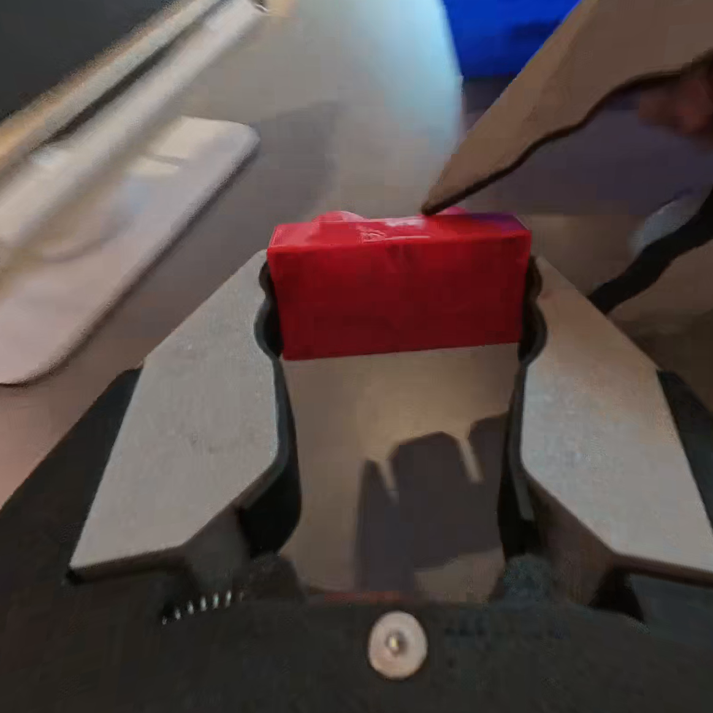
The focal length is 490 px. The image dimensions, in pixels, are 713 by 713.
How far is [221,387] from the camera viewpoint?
9.0cm

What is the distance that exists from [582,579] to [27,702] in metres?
0.063

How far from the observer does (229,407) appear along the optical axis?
86 millimetres

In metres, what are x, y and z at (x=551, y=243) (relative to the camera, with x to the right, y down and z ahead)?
(0.096, -0.057, 0.228)

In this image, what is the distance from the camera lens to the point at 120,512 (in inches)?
2.85

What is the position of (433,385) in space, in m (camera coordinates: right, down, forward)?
(0.033, 0.010, 0.207)

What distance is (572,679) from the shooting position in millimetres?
50

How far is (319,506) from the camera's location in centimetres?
19.5

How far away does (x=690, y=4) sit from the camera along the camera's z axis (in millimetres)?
94

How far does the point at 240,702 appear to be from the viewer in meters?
0.051

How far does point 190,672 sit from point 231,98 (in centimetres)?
42.3

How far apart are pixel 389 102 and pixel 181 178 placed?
0.501 ft

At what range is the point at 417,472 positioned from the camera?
0.190 metres

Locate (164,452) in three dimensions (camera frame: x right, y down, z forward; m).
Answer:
(-0.028, 0.013, 0.080)

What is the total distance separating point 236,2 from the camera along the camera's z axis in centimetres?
24.2
